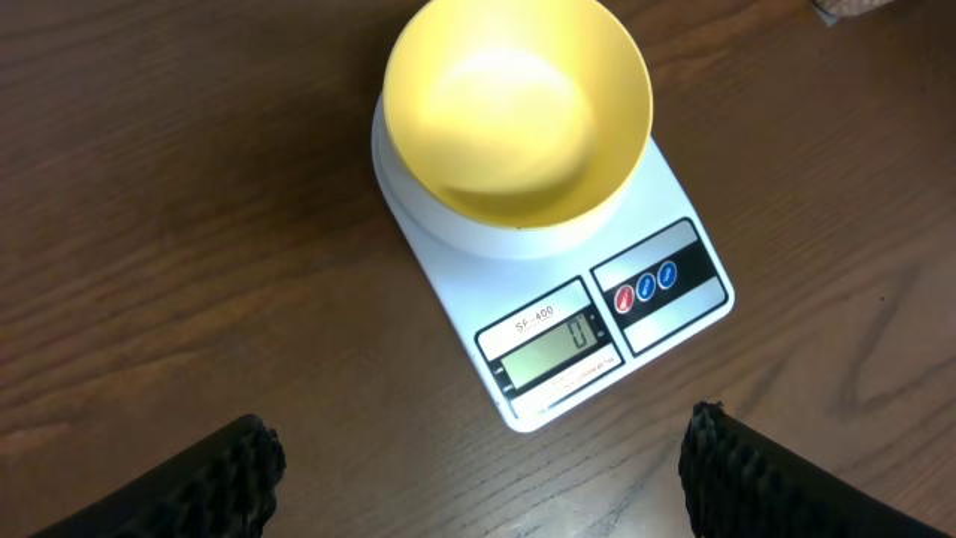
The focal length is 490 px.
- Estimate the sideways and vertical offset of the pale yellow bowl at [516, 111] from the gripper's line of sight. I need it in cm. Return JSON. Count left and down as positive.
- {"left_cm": -2, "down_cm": -3}
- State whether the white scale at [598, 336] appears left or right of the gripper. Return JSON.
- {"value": "right"}
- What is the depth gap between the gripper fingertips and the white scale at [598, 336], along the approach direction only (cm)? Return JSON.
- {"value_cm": 15}
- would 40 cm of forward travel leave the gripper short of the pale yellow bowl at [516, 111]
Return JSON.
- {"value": false}
